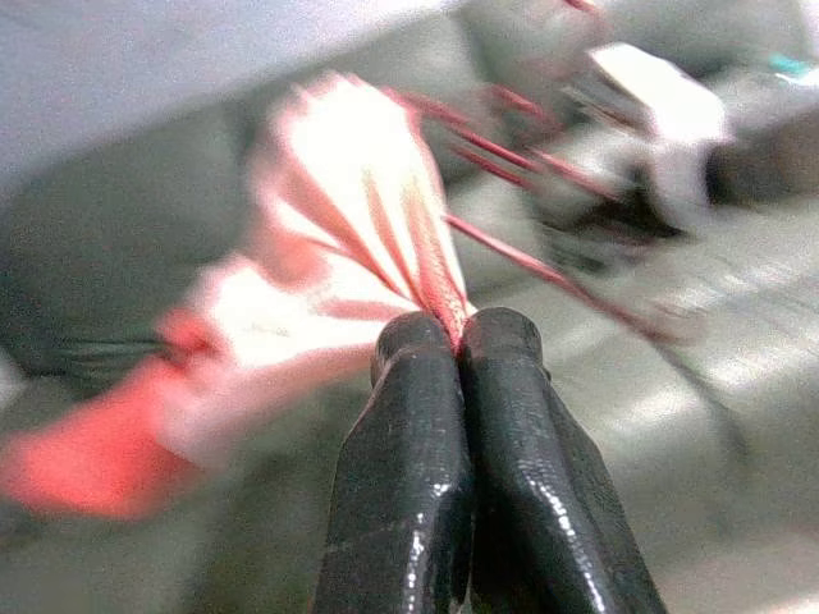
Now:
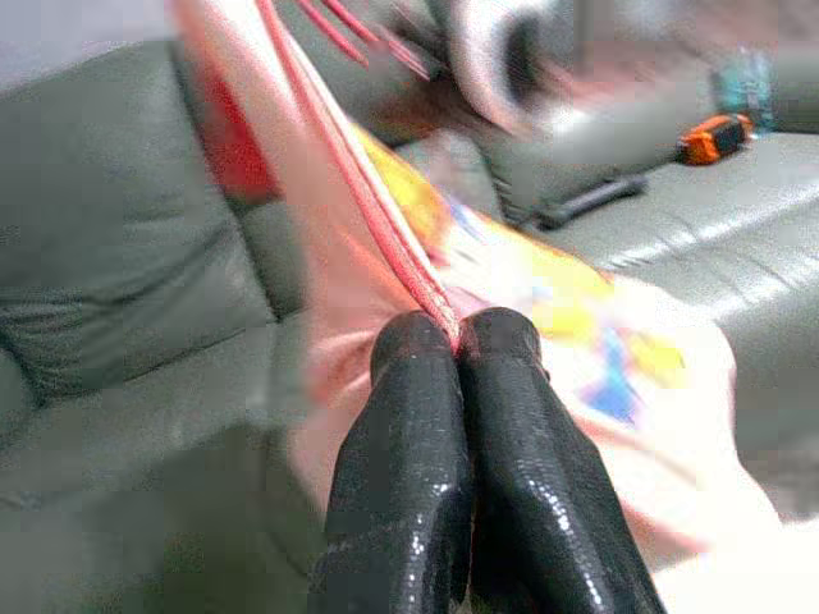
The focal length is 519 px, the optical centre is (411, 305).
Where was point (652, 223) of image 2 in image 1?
[701, 273]
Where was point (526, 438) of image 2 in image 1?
on the gripper
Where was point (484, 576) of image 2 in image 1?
on the gripper
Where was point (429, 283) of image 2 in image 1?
moved
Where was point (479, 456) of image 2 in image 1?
on the gripper
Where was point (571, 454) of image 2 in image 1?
on the gripper
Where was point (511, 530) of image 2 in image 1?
on the gripper
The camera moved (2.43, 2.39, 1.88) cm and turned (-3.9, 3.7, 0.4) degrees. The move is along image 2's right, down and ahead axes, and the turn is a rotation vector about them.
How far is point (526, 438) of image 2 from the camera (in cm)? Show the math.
In image 1: it moves with the camera, so can't triangulate
Depth by eye ≈ 6.2 cm
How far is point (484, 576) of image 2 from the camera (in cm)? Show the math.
In image 1: it moves with the camera, so can't triangulate
Depth by eye ≈ 6.1 cm
